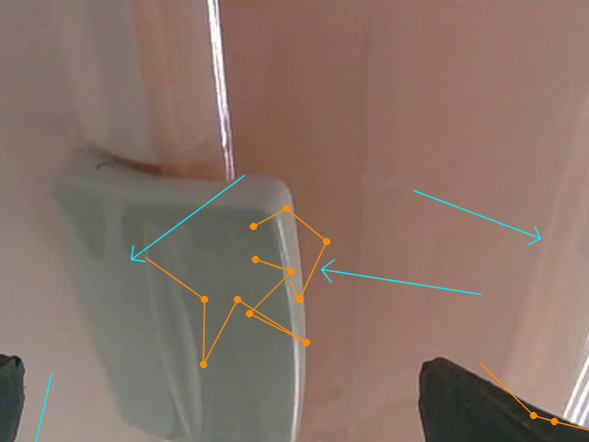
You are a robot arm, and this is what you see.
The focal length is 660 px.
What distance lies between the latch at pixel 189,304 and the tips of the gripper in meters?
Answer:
0.018 m.
